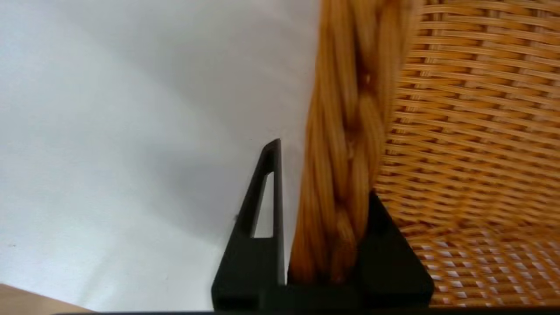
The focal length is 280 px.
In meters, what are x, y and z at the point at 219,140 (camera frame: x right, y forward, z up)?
(-0.033, 0.146, 0.011)

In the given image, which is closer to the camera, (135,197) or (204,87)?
(204,87)

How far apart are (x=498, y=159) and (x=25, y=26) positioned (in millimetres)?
221

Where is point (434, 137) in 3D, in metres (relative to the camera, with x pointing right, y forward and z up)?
(0.072, 0.135, 0.012)

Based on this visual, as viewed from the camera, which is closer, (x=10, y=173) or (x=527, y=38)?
(x=527, y=38)

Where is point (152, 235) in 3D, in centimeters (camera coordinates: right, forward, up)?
(-8.0, 17.1, -4.5)

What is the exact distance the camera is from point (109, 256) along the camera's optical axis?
17.5 cm

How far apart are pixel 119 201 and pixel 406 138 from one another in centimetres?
15.6

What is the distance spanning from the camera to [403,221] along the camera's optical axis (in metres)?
0.153

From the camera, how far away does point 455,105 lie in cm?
12.9

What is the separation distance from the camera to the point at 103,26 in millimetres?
117

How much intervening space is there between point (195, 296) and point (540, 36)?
242 mm

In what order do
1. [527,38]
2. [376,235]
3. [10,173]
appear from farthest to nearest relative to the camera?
[10,173] > [527,38] > [376,235]

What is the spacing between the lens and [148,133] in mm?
141

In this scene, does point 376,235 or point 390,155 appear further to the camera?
point 390,155

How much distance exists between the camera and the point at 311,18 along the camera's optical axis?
0.406 ft

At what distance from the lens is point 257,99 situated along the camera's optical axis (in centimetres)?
13.8

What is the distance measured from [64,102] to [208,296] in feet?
0.494

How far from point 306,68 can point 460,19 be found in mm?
67

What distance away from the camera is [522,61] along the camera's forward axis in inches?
4.80

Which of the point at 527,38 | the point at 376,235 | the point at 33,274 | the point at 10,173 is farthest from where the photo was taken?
the point at 33,274

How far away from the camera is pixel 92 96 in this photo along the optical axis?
0.426 ft

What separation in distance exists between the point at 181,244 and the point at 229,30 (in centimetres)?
12.8
